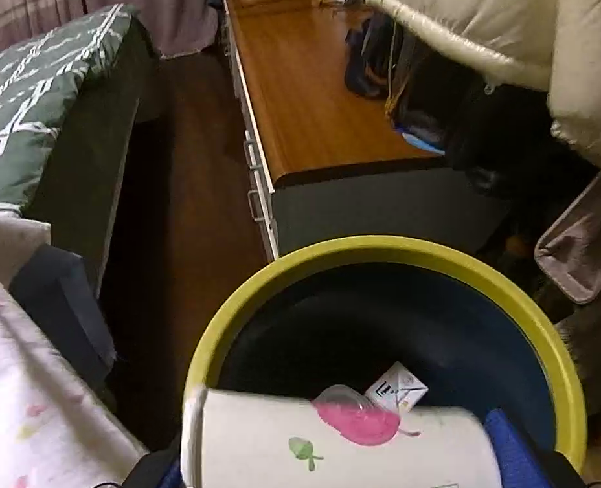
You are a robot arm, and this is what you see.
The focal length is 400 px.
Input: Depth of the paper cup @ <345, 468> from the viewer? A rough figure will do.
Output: It's 0.08m away.
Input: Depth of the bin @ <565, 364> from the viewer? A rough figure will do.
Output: It's 0.20m away.
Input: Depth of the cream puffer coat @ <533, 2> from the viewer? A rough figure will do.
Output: It's 0.20m away.
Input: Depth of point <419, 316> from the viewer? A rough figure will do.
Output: It's 0.30m away.
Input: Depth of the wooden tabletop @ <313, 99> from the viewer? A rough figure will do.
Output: It's 0.69m away.
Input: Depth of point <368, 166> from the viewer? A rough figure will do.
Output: It's 0.55m away.
